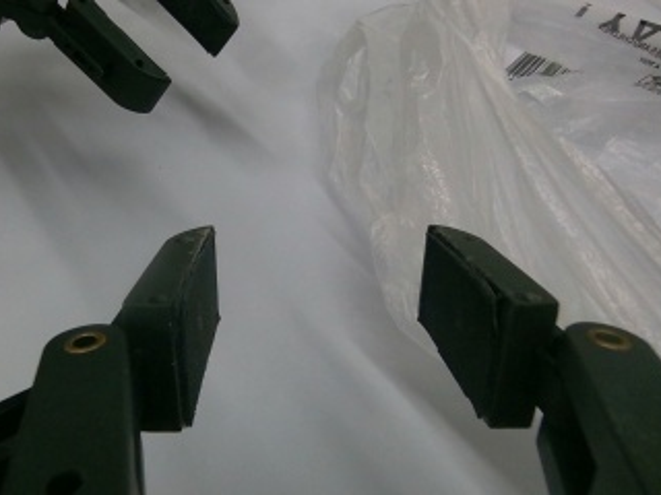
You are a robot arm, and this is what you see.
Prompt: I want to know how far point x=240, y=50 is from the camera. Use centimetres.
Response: Around 26.5 centimetres

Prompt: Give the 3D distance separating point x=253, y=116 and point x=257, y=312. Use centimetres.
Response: Around 11.2 centimetres

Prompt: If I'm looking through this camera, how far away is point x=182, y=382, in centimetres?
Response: Around 7.3 centimetres

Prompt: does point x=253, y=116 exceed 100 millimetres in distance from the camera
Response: Yes

